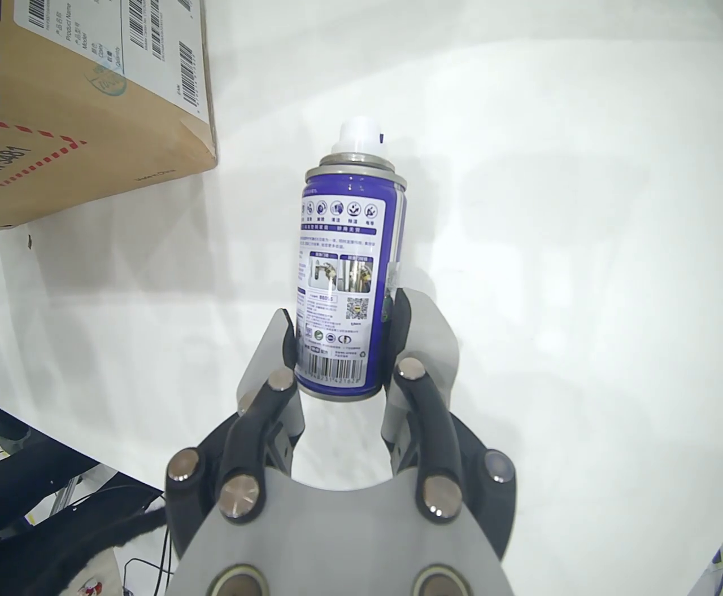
(1) From where the camera is, is the surface at <593, 522> the more distant one compared to the white nozzle at <360, 136>? Answer in JSON.
Solution: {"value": true}
(2) The surface at <324, 121> is how far from the surface at <593, 372>? Measure in mm. Answer in JSON.
Solution: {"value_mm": 194}
(3) Is the surface at <186, 172> at a shallower depth than the surface at <477, 105>? Answer in JSON.
Solution: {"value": false}
(4) What's the depth to the surface at <187, 68>? Measure in mm. Answer in JSON.
Solution: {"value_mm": 146}
(5) I need to know: is the surface at <593, 372> nearer the camera than the surface at <133, 425> is? Answer in JSON.
Solution: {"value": true}
(6) What's the depth of the surface at <324, 121> in this frame? Measure in mm. Answer in JSON.
Solution: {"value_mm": 146}
(7) Quick check: how far is the surface at <593, 522> from the white nozzle at <360, 136>? Measure in mm. Answer in JSON.
Solution: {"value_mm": 243}
